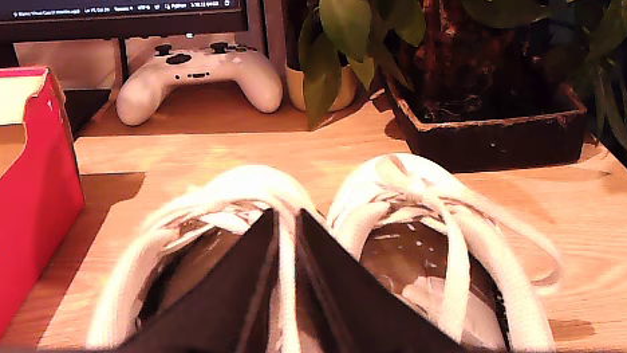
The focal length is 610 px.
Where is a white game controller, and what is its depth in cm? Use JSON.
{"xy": [224, 62], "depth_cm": 58.8}
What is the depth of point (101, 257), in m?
0.395
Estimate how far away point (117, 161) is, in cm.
51.7
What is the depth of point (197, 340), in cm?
7.9
